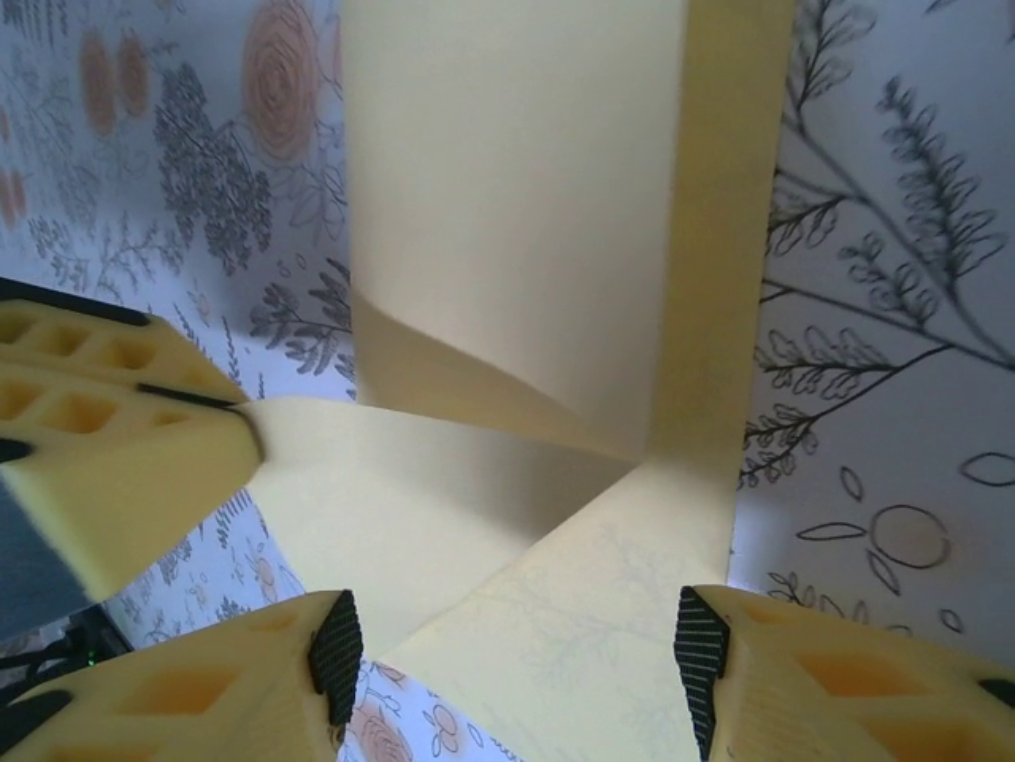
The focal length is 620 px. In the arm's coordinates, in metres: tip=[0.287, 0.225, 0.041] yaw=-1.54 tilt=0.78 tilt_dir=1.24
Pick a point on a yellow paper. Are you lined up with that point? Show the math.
Yellow paper: at (547, 297)
Spot straight below the gripper: (627, 548)
Gap right in the picture ≈ -0.017 m
Gap up in the picture ≈ 0.047 m
Picture right, in the arm's axes = (cos(yaw), sin(yaw)) = (cos(-1.54), sin(-1.54)) = (0.031, -1.000)
Picture up, in the arm's axes = (-sin(yaw), cos(yaw)) = (1.000, 0.031)
Move = gap right × picture right + gap up × picture up = -0.017 × (0.031, -1.000) + 0.047 × (1.000, 0.031) = (0.046, 0.018) m
Goal = tip + move = (0.287, 0.225) + (0.046, 0.018) = (0.333, 0.243) m
Distance to move = √(0.046² + 0.018²) = 0.049 m
Lined up (within 0.02 m)? 0.049 ≥ 0.02, so no
